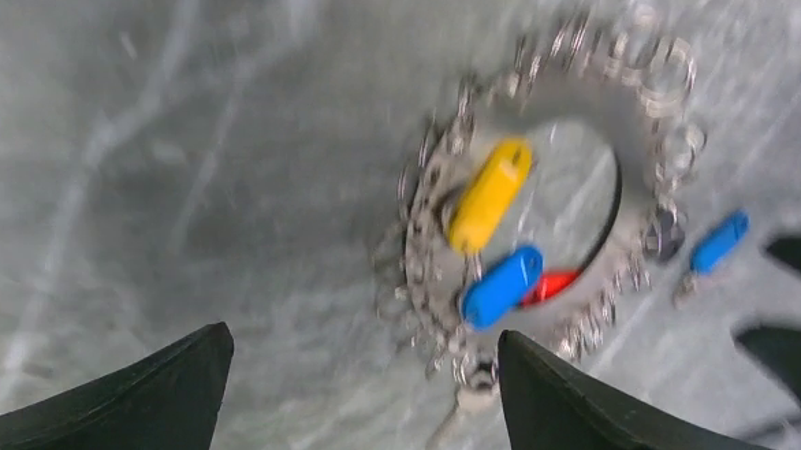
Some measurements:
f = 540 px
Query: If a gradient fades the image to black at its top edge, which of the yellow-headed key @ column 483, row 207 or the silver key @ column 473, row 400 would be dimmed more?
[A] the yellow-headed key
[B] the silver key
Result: A
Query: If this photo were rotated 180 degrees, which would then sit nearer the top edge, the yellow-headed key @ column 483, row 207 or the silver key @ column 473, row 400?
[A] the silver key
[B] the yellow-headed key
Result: A
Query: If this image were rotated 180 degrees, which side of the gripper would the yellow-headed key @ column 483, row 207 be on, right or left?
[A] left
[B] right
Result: A
